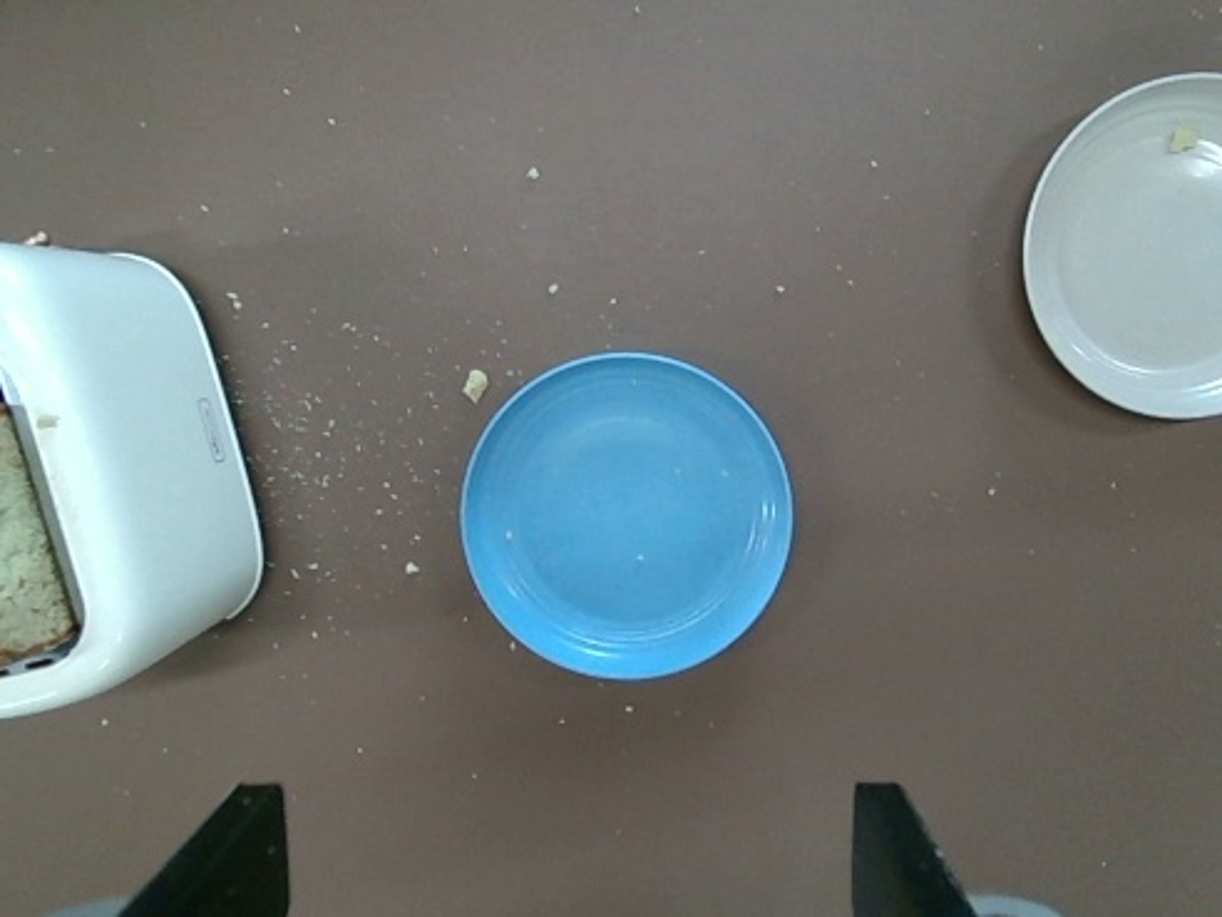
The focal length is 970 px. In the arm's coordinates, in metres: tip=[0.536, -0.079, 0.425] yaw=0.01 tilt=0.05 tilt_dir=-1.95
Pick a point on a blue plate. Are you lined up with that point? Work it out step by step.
Blue plate: pixel (629, 493)
Where the gripper would land: (632, 446)
Offset right in the image ≈ -0.002 m
Offset up in the image ≈ -0.028 m
Image right, in the arm's axes = (cos(yaw), sin(yaw)) = (cos(0.01), sin(0.01)) = (1.000, 0.010)
Image up, in the arm's axes = (-sin(yaw), cos(yaw)) = (-0.010, 1.000)
Move = offset right × image right + offset up × image up = -0.002 × (1.000, 0.010) + (-0.028) × (-0.010, 1.000) = (-0.002, -0.028) m
Target = tip + move = (0.536, -0.079) + (-0.002, -0.028) = (0.534, -0.107) m
Length of the move = √((-0.002)² + (-0.028)²) = 0.028 m
Lined up (within 0.02 m)? 0.028 ≥ 0.02, so no
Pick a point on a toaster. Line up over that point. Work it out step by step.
Toaster: pixel (88, 341)
Where the gripper would land: (632, 446)
Offset right in the image ≈ -0.252 m
Offset up in the image ≈ 0.075 m
Image right, in the arm's axes = (cos(yaw), sin(yaw)) = (cos(0.01), sin(0.01)) = (1.000, 0.010)
Image up, in the arm's axes = (-sin(yaw), cos(yaw)) = (-0.010, 1.000)
Move = offset right × image right + offset up × image up = -0.252 × (1.000, 0.010) + 0.075 × (-0.010, 1.000) = (-0.253, 0.072) m
Target = tip + move = (0.536, -0.079) + (-0.253, 0.072) = (0.283, -0.007) m
Length of the move = √((-0.253)² + 0.072²) = 0.263 m
Lined up to begin with (within 0.02 m)? 0.263 ≥ 0.02, so no
